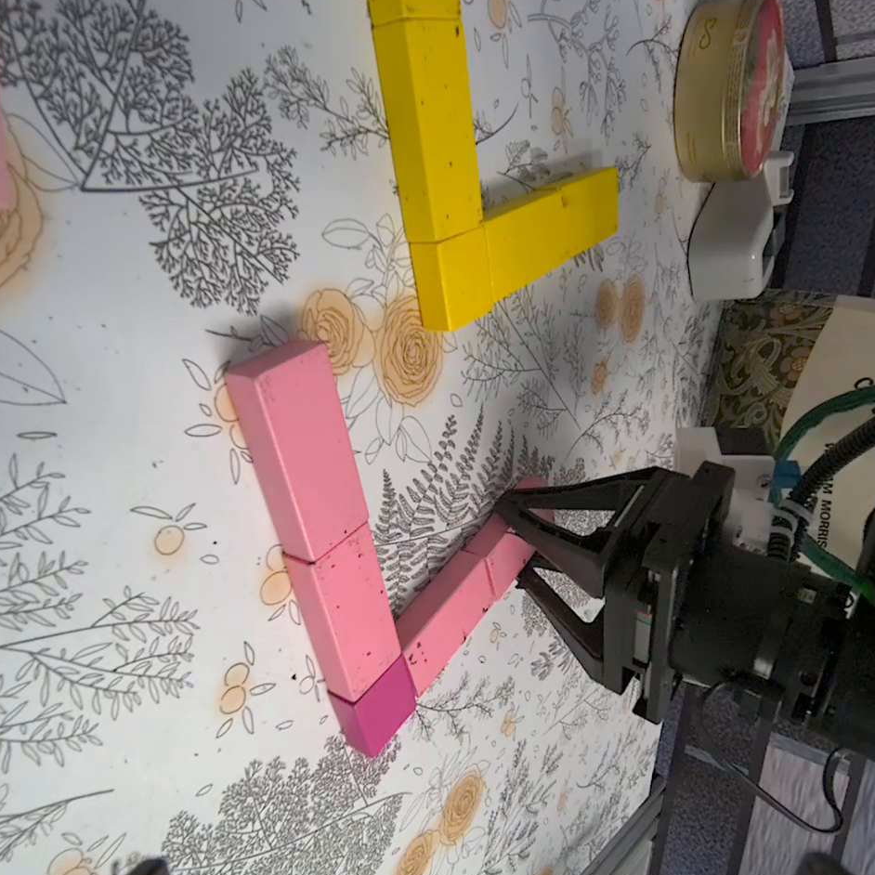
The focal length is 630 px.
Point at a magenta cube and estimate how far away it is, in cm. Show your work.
Location: (376, 714)
Edges: (342, 731), (414, 691)
Size in pixels = √((414 - 342)² + (731 - 691)²) = 82 px
Physical size ≈ 3.3 cm
Distance = focal length × physical size / size in pixels = 630 × 3.3 / 82 = 25.4 cm
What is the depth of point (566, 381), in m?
0.35
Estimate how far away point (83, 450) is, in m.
0.15
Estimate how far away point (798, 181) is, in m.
0.67
